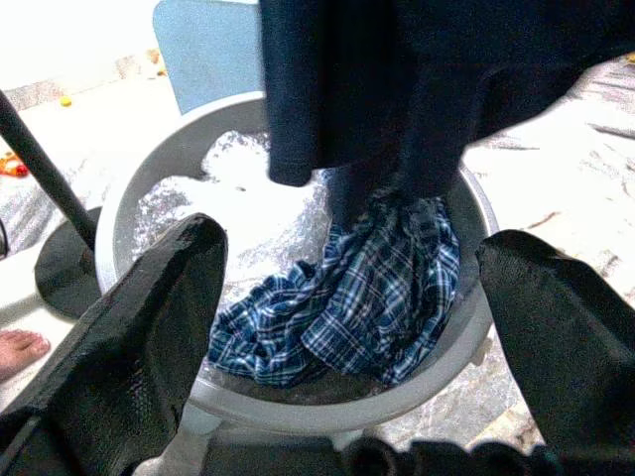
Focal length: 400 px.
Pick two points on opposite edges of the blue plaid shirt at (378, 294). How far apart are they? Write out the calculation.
Actual size: about 23.1 cm
Edges: (261, 385), (456, 235)
Apparent size = sqrt((456 - 261)^2 + (385 - 235)^2) = 246 px
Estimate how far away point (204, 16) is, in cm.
45.8
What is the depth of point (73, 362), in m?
0.056
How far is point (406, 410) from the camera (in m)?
0.266
